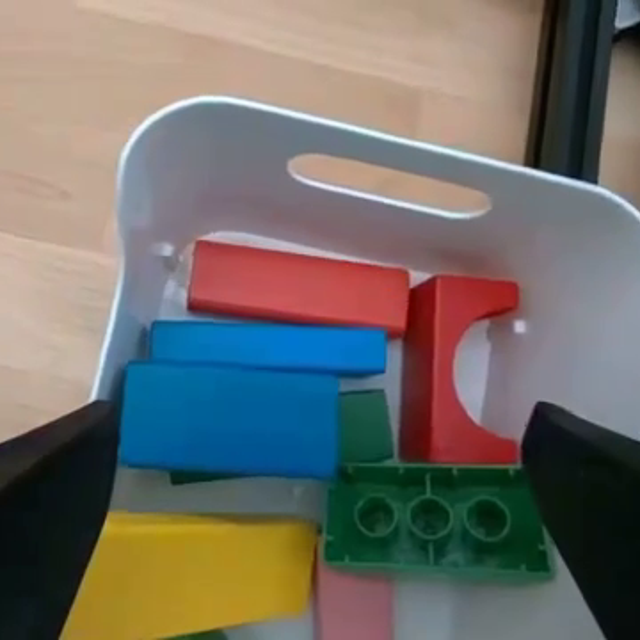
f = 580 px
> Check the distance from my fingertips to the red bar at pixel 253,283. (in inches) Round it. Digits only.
4
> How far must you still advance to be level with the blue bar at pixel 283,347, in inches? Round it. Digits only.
3
